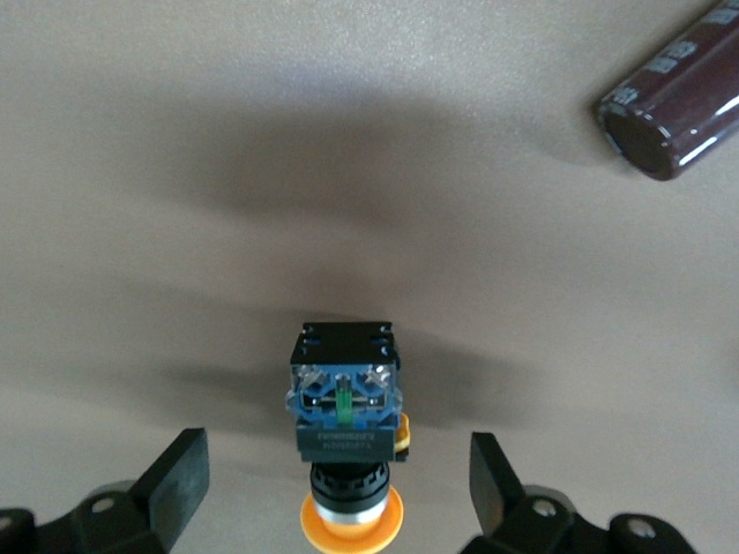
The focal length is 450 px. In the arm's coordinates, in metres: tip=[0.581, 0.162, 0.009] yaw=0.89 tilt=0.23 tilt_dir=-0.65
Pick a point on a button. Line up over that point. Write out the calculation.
Button: at (345, 404)
Spot straight below the gripper: (343, 441)
Gap right in the picture ≈ 0.003 m
Gap up in the picture ≈ 0.027 m
Picture right, in the arm's axes = (cos(yaw), sin(yaw)) = (cos(0.89), sin(0.89)) = (0.629, 0.777)
Picture up, in the arm's axes = (-sin(yaw), cos(yaw)) = (-0.777, 0.629)
Move = gap right × picture right + gap up × picture up = 0.003 × (0.629, 0.777) + 0.027 × (-0.777, 0.629) = (-0.019, 0.019) m
Target = tip + move = (0.581, 0.162) + (-0.019, 0.019) = (0.562, 0.181) m
Length of the move = √((-0.019)² + 0.019²) = 0.027 m
Already lined up (within 0.02 m)? 0.027 ≥ 0.02, so no
